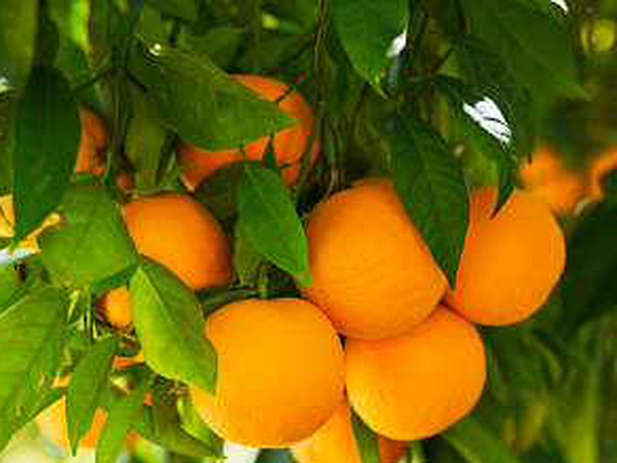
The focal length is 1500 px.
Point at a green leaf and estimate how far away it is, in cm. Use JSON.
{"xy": [5, 377], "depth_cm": 68.8}
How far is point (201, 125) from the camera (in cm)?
72.1
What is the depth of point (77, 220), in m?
0.668
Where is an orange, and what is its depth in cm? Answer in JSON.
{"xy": [370, 263], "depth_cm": 73.8}
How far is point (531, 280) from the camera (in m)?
0.790
